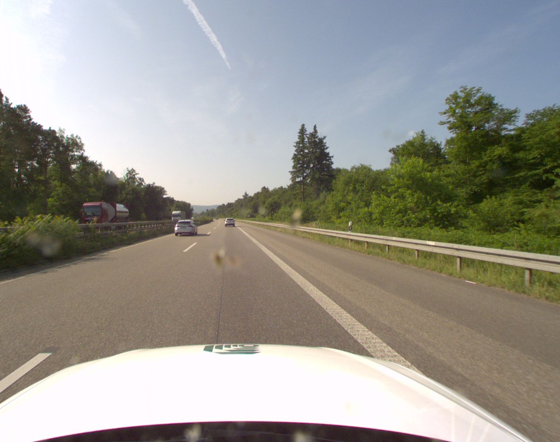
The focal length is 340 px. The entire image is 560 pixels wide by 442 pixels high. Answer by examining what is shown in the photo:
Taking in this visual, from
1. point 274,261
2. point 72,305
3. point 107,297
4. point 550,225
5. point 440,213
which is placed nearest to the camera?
point 72,305

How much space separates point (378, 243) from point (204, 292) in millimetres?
10912

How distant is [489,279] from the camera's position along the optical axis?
8339mm

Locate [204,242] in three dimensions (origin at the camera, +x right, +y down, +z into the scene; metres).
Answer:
(-5.01, 1.42, 21.41)

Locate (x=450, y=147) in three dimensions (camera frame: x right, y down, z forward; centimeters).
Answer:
(1866, -822, 4158)

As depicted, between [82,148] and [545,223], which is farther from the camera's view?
[82,148]

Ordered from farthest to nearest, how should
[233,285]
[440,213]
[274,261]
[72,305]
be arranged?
[440,213]
[274,261]
[233,285]
[72,305]

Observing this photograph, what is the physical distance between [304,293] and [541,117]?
38.8 m

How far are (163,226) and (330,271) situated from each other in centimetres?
3127

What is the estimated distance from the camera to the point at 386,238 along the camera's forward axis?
13656mm

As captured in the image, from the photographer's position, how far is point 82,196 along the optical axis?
6750 cm

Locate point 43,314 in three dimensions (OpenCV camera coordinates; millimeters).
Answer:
(-3940, 1549, 5079)

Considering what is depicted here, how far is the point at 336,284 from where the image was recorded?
8.05 m

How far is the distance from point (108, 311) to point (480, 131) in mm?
40699

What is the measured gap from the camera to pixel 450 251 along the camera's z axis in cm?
996

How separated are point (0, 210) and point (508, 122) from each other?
219 feet

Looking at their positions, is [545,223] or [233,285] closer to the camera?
[233,285]

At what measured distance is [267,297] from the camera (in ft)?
21.7

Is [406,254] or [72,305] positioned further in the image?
[406,254]

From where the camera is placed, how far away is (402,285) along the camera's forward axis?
833cm

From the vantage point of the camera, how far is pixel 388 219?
67.1 ft

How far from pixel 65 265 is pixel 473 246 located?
13118 millimetres

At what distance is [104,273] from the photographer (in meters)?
9.17
